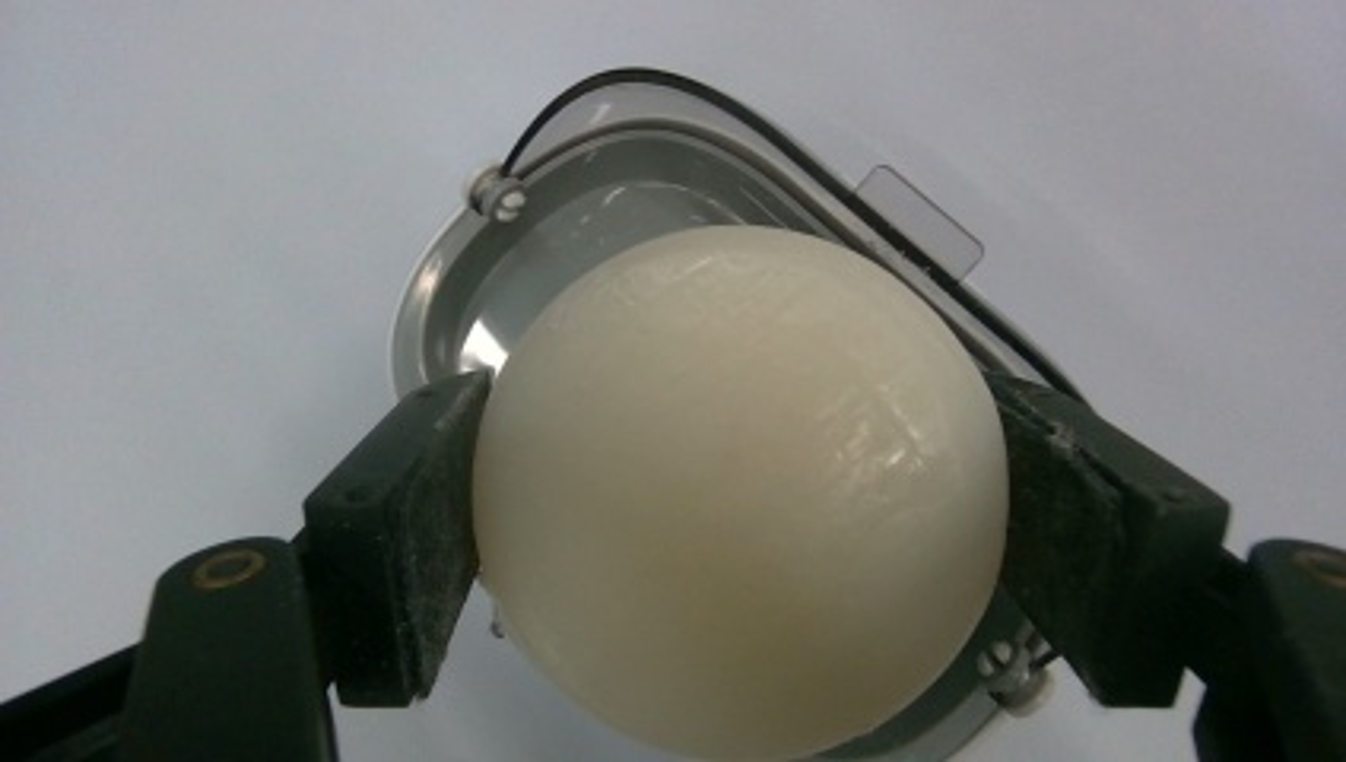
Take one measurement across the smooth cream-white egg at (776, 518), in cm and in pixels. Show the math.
Real size ≈ 6.3 cm
Edges: (519, 347), (963, 643)
Size in the image = √((963 − 519)² + (643 − 347)²) = 534 px
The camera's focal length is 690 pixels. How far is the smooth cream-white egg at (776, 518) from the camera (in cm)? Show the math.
Depth = focal length × real size / size in the image = 690 × 6.3 / 534 = 8.1 cm
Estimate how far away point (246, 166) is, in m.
0.193
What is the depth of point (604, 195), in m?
0.140
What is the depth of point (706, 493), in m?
0.076
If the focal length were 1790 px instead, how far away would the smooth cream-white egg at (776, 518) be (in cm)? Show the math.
Depth = focal length × real size / size in the image = 1790 × 6.3 / 534 = 21.1 cm
